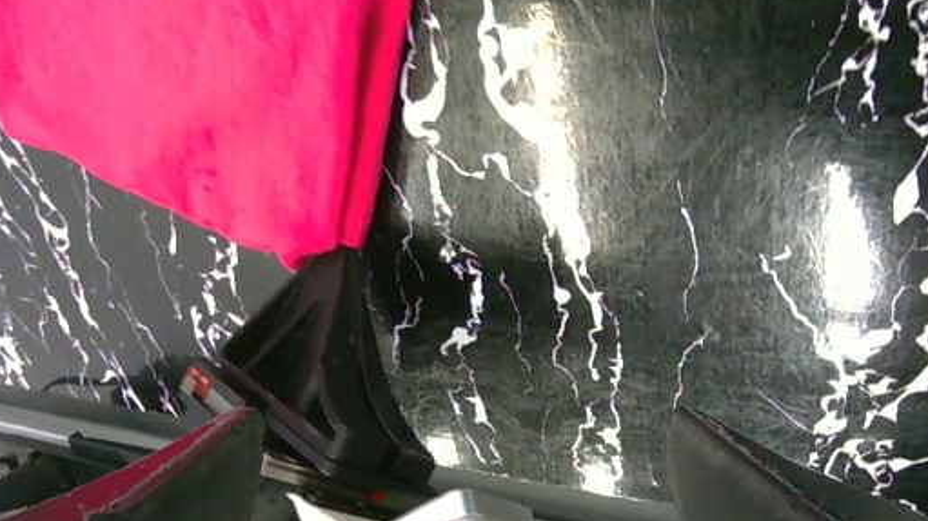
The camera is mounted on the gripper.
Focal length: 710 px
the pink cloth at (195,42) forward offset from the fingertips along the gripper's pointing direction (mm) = 192
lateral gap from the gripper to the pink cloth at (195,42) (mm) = 108 left
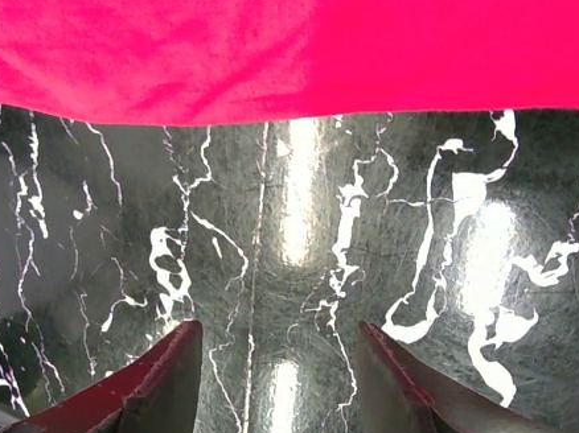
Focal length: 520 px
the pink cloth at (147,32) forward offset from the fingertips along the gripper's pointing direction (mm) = 139
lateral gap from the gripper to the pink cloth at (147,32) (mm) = 56 left
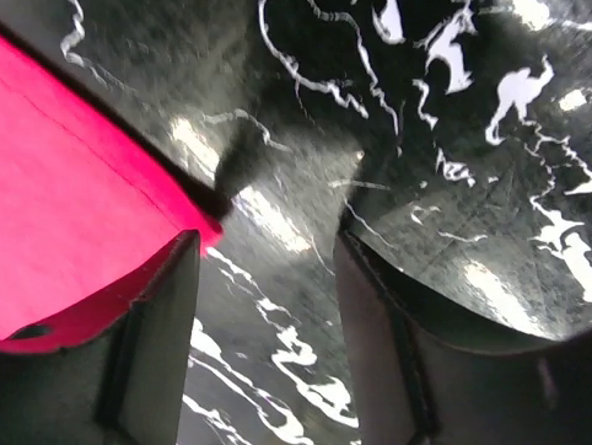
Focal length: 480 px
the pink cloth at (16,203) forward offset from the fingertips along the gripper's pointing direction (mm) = 28
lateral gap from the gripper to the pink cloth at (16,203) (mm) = 94 left
